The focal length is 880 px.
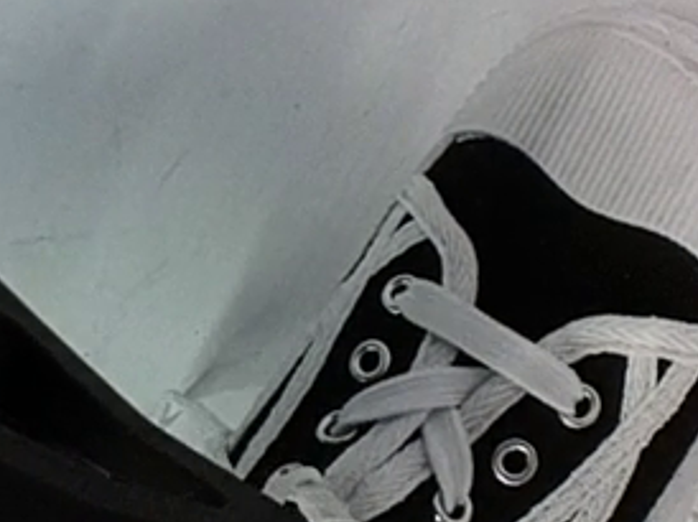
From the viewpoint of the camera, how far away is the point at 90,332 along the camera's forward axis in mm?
291

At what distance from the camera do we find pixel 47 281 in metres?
0.309

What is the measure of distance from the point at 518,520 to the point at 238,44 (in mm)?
188

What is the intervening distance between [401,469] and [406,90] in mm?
126

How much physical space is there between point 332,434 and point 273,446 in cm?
1.2

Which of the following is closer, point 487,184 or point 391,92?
point 487,184

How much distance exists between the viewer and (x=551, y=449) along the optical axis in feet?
0.522

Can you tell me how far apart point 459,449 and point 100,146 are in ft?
0.661

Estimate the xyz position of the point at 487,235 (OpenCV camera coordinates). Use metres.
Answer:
(0.028, -0.005, 0.179)

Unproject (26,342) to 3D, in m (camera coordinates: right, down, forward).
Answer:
(-0.053, 0.014, 0.138)

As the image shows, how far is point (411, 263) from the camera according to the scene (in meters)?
0.181

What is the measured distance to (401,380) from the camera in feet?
0.547

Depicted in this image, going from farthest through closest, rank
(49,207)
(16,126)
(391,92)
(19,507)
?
1. (16,126)
2. (49,207)
3. (391,92)
4. (19,507)

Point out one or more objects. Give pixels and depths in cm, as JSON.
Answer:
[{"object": "knot", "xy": [337, 520], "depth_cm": 14.9}]

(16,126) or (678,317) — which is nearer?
(678,317)

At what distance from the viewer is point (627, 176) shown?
0.561ft

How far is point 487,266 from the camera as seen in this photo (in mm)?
177

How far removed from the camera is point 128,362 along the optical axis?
0.279 m
